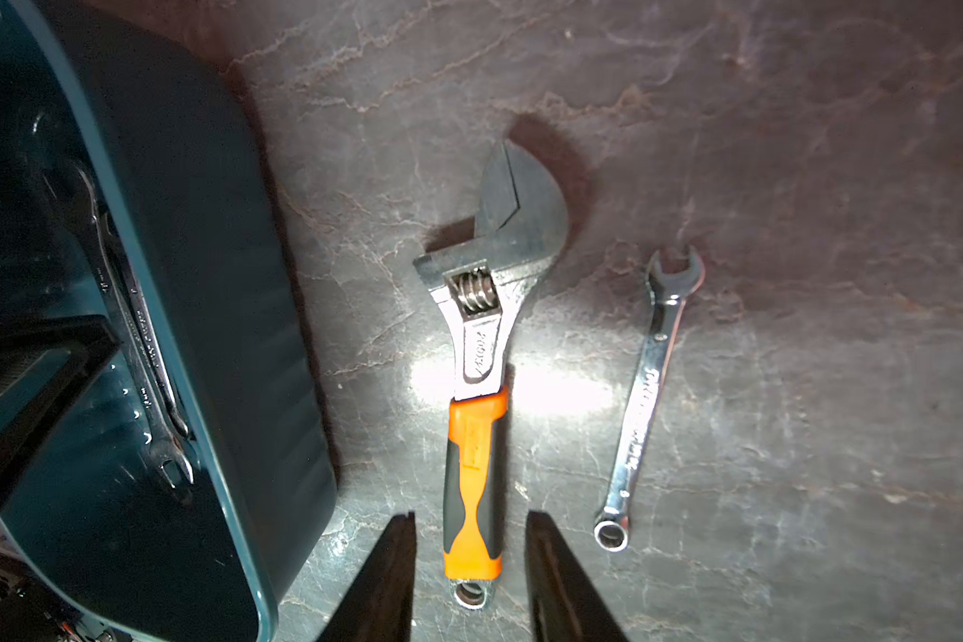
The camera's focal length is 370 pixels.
fingertip-to-orange-handled adjustable wrench at column 475, row 368 distance	61 mm
tool tip to the small combination wrench at column 646, row 396 along axis	50 mm
finger alignment to the small combination wrench at column 646, row 396	66 mm right and 5 mm up
